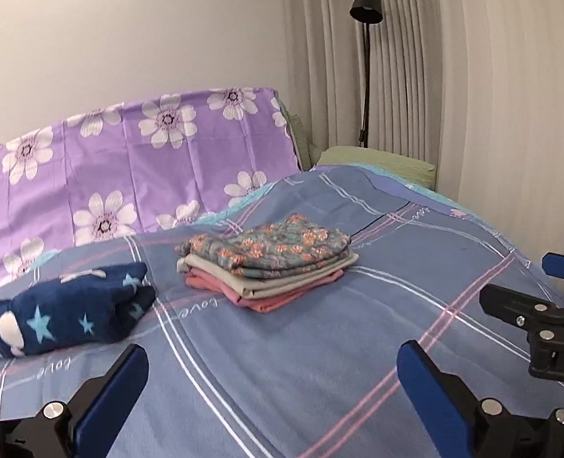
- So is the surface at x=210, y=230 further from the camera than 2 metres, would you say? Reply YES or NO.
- NO
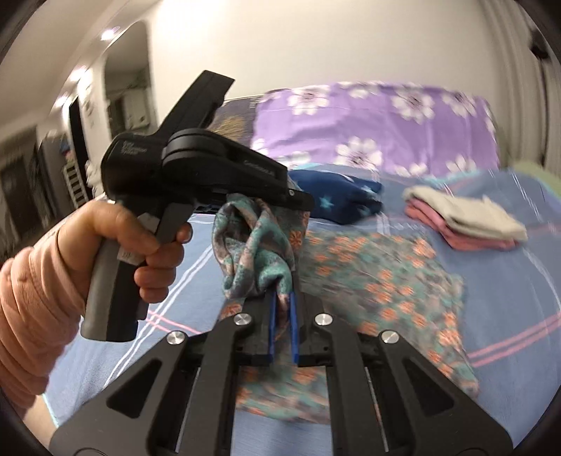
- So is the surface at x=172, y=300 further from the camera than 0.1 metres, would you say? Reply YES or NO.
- YES
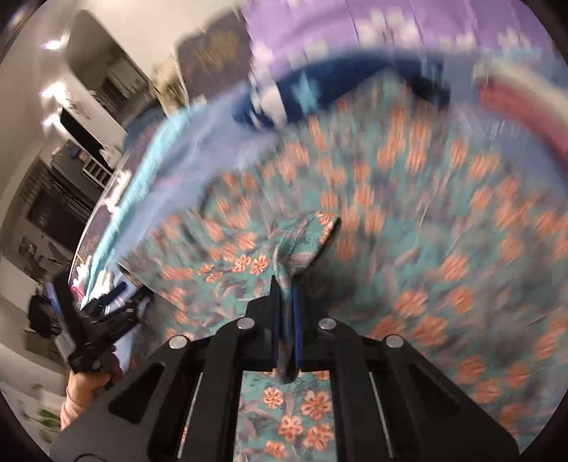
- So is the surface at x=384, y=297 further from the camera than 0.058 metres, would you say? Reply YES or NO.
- YES
